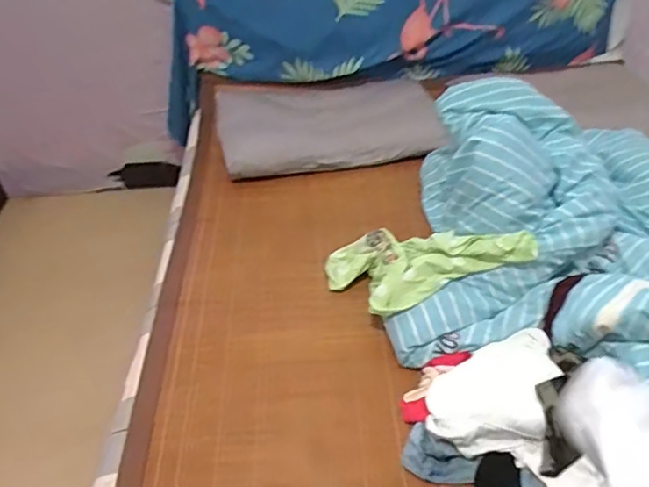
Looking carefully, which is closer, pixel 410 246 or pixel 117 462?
pixel 117 462

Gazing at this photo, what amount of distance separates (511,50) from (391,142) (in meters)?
0.62

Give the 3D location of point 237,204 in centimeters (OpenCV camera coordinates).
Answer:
(-23.6, -10.8, 160.6)

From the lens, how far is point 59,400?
7.215 feet

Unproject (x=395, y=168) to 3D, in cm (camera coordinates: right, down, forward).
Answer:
(22.1, -23.2, 173.6)

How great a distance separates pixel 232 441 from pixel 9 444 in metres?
1.44

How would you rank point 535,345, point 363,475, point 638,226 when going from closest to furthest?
point 363,475
point 535,345
point 638,226

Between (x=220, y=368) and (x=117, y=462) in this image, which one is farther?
(x=220, y=368)

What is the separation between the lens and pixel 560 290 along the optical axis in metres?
1.12

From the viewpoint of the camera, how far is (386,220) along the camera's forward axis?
5.055 feet

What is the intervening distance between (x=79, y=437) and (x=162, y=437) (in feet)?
4.25

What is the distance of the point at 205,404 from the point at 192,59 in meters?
1.31

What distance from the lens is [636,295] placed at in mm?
991

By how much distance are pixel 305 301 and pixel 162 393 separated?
364mm

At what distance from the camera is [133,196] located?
8.172 feet

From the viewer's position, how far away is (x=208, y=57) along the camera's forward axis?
1991 millimetres

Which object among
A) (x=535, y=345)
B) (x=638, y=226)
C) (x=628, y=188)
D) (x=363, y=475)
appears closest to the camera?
(x=363, y=475)

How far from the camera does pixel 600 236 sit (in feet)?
3.66

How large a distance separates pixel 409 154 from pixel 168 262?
78.4 cm

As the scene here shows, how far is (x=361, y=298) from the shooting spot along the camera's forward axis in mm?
1315

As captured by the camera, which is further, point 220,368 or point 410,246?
point 410,246

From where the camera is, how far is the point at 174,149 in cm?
232.0

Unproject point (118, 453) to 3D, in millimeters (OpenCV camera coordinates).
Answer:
(-361, 373, 1045)
